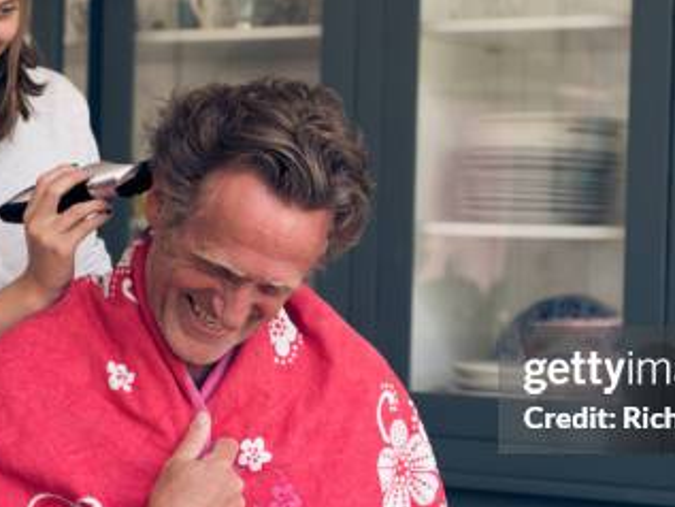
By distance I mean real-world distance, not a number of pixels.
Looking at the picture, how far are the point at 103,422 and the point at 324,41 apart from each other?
4.66ft

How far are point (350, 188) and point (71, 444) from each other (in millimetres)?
389

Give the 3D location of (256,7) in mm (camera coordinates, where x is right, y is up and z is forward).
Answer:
(-160, 486, 3091)

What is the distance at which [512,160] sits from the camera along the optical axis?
2.84m

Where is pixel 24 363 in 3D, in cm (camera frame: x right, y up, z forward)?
(-33, -11, 164)

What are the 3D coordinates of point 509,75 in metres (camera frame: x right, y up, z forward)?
(0.32, 0.33, 2.85)

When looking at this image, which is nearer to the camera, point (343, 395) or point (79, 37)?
point (343, 395)

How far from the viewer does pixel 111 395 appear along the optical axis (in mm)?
1638

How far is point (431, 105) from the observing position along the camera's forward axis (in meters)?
2.86

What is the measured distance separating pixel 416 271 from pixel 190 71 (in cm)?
66

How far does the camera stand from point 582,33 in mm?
2745

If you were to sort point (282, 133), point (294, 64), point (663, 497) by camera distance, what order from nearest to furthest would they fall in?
point (282, 133)
point (663, 497)
point (294, 64)

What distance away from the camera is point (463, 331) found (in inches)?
112

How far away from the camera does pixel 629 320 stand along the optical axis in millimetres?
2625

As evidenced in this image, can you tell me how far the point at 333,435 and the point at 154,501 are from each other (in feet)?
0.82

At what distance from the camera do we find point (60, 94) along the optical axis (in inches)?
76.6

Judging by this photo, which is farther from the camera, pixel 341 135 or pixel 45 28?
pixel 45 28

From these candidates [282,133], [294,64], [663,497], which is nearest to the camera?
[282,133]

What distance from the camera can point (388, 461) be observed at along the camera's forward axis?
1.75 metres

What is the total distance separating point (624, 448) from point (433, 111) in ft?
2.33

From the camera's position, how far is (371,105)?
2.87m

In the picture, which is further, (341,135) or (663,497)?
(663,497)

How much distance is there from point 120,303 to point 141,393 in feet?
0.35
